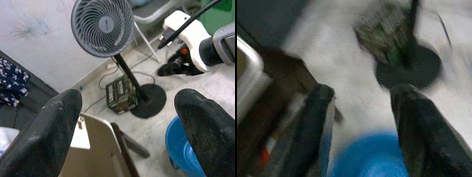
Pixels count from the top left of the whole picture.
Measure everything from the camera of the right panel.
the basin at x=369, y=166 distance from viewpoint = 0.67 m
range to the surface at x=400, y=65 = 0.81 m
Distance (the surface at x=381, y=90, the surface at x=400, y=65) = 0.13 m
sensor-to-surface at x=419, y=84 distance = 0.77 m
the surface at x=321, y=101 camera distance = 0.08 m
the basin at x=369, y=166–the surface at x=383, y=7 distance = 0.62 m
the surface at x=381, y=90 depth from viewpoint = 0.80 m
the surface at x=366, y=86 depth from viewpoint = 0.82 m
